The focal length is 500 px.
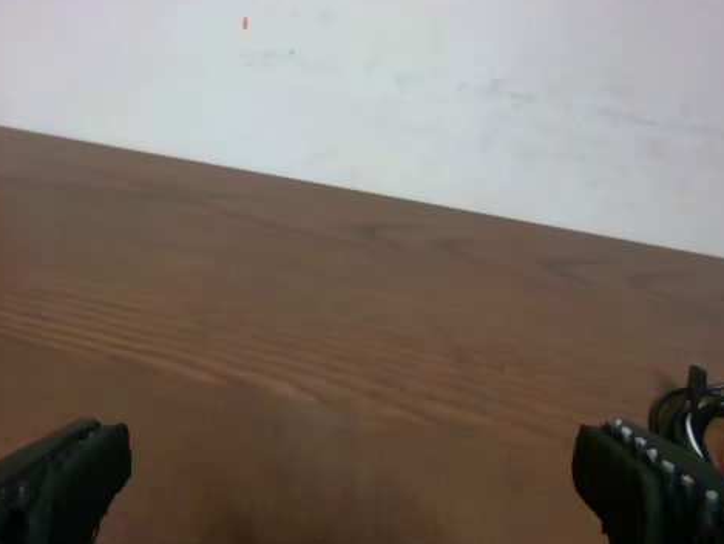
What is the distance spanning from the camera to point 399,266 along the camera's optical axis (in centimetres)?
47.9

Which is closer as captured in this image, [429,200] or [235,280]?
[235,280]

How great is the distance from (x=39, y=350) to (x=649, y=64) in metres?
0.606

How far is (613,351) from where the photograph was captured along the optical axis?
0.416 m

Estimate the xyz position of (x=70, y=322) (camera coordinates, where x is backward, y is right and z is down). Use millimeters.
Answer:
(-346, -204, 35)

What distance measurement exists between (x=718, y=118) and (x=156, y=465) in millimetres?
625

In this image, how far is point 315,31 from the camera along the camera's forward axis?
21.00 inches

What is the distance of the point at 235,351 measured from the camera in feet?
1.136

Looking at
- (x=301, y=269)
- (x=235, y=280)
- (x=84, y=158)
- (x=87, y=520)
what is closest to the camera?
(x=87, y=520)

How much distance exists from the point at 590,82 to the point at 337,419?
1.475 ft

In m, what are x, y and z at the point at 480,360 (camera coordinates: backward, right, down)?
(-0.380, 0.089, 0.067)

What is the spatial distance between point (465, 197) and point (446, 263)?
146mm

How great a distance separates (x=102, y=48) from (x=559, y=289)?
0.562m

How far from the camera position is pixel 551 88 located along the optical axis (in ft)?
1.772

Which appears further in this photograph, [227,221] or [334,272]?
[227,221]

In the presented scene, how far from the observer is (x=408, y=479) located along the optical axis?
0.929 ft

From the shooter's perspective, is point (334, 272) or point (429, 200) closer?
point (334, 272)

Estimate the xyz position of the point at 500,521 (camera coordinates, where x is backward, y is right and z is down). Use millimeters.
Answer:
(-270, 75, 134)

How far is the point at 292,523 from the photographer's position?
0.823 ft

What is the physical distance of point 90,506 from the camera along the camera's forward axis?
81 mm

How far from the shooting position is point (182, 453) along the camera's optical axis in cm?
27.3

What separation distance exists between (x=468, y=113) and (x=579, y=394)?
1.094 ft

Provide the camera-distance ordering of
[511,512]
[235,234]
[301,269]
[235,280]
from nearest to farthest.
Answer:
[511,512], [235,280], [301,269], [235,234]
